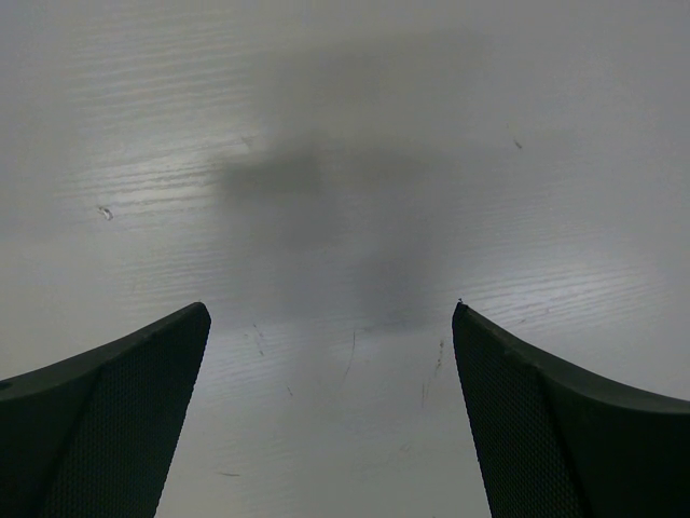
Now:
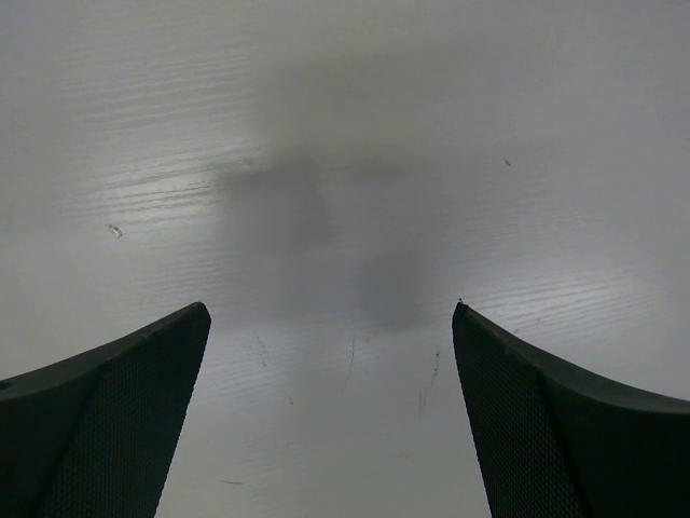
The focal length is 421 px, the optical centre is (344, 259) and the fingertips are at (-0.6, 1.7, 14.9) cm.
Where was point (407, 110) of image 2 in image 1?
[418, 99]
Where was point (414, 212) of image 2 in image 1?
[422, 200]
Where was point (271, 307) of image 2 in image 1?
[269, 295]
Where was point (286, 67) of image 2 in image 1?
[289, 51]
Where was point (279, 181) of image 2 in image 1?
[280, 172]
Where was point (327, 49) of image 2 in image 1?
[333, 32]
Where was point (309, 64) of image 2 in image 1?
[314, 48]
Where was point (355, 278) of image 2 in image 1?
[357, 268]
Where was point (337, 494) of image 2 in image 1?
[336, 488]
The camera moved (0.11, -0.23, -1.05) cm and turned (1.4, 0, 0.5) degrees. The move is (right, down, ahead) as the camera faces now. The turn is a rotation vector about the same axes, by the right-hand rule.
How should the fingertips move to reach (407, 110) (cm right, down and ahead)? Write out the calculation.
Same point in image 1: (418, 99)
Lens distortion: small
With the camera's turn undone = (418, 99) rotated by (-1.4, 0, -0.5) degrees = (416, 110)
Parallax in x = 416 − 407 = 9 px, too small to triangulate
Depth by eye ≈ 22.1 cm
Right of the camera = (x − centre x) × depth ÷ focal length = (407 − 344) × 22.1 ÷ 421 = 3.3 cm
Down from the camera = (y − centre y) × depth ÷ focal length = (110 − 259) × 22.1 ÷ 421 = -7.8 cm
From the fingertips = (right, down, depth) − fingertips = (3.3, -7.8, 22.1) − (-0.6, 1.7, 14.9) = (3.9, -9.5, 7.2) cm
Is that point where the fingertips would close? no
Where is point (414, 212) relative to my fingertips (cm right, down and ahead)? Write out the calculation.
Same point in image 1: (422, 200)
Lens distortion: small
With the camera's turn undone = (422, 200) rotated by (-1.4, 0, -0.5) degrees = (421, 210)
Parallax in x = 421 − 414 = 7 px, too small to triangulate
Depth by eye ≈ 23.5 cm
Right of the camera = (x − centre x) × depth ÷ focal length = (414 − 344) × 23.5 ÷ 421 = 3.9 cm
Down from the camera = (y − centre y) × depth ÷ focal length = (212 − 259) × 23.5 ÷ 421 = -2.6 cm
From the fingertips = (right, down, depth) − fingertips = (3.9, -2.6, 23.5) − (-0.6, 1.7, 14.9) = (4.5, -4.3, 8.6) cm
Is that point where the fingertips would close? no
